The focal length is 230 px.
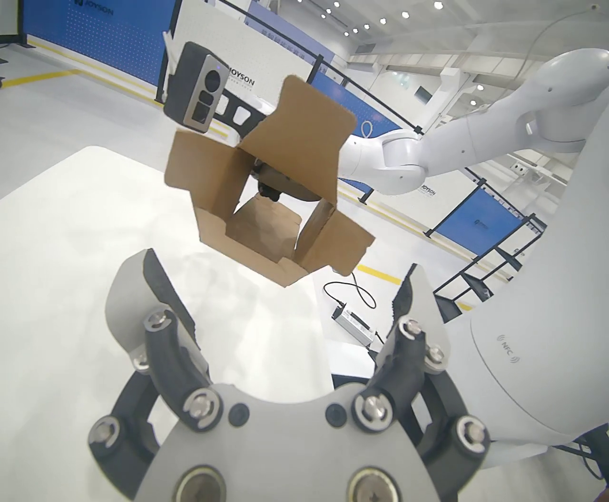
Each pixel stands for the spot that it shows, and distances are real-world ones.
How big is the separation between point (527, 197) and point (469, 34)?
3308 millimetres

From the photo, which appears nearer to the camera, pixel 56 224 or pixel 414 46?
pixel 56 224

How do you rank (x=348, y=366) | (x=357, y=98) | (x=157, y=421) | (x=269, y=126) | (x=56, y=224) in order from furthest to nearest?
(x=357, y=98) > (x=348, y=366) > (x=56, y=224) > (x=157, y=421) > (x=269, y=126)

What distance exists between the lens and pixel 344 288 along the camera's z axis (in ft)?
5.545

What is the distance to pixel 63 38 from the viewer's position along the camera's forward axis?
2.007 m

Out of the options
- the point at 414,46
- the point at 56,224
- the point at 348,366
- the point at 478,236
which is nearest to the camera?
the point at 56,224

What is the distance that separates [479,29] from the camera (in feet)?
11.845

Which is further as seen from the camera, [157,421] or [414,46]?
[414,46]

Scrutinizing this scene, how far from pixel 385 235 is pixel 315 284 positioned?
175.3 centimetres

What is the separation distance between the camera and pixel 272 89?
242.4cm

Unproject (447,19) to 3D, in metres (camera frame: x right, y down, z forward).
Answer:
(2.931, -4.403, 3.783)

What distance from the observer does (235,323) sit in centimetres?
38.9

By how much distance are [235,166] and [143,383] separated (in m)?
0.138

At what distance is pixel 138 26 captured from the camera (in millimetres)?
2010

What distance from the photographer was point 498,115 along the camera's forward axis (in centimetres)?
33.4

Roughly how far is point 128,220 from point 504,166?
229.85 inches

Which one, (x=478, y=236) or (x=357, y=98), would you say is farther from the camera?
(x=478, y=236)

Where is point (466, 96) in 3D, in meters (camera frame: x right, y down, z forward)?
(3.640, -3.302, 4.419)

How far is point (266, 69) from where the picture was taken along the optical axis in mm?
2298

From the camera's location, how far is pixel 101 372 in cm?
25.0

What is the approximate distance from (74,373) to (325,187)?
330mm

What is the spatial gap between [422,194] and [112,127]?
12.434 ft

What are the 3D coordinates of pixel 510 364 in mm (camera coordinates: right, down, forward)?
(289, 144, 278)
